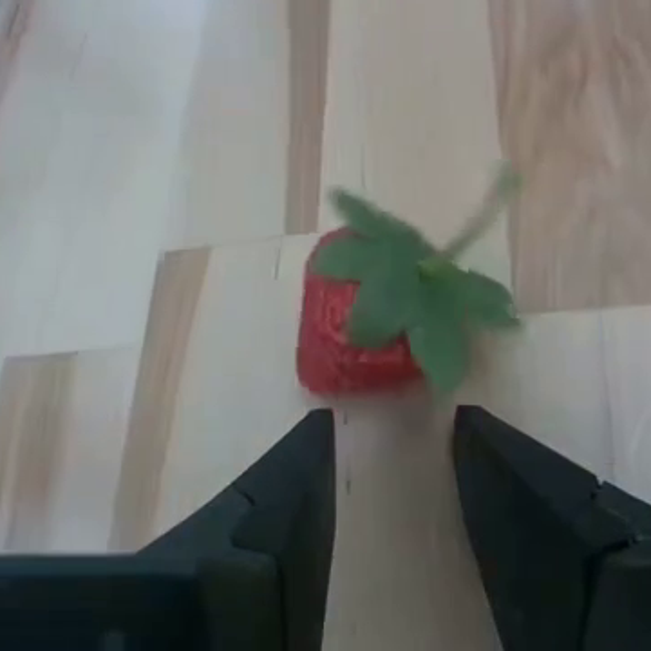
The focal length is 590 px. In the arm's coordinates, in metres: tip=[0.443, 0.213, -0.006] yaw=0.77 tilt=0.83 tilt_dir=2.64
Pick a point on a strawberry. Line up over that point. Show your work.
Strawberry: at (366, 326)
Spot straight below the gripper: (405, 438)
Error right in the picture ~ -0.002 m
Error up in the picture ~ 0.016 m
Picture right, in the arm's axes = (cos(yaw), sin(yaw)) = (cos(0.77), sin(0.77)) = (0.718, 0.696)
Picture up, in the arm's axes = (-sin(yaw), cos(yaw)) = (-0.696, 0.718)
Move = error right * picture right + error up * picture up = -0.002 * (0.718, 0.696) + 0.016 * (-0.696, 0.718) = (-0.013, 0.010) m
New position = tip + move = (0.443, 0.213) + (-0.013, 0.010) = (0.430, 0.223) m
Length of the move = sqrt((-0.013)**2 + 0.010**2) = 0.016 m
Lined up already (within 0.02 m)? 0.016 < 0.02, so yes
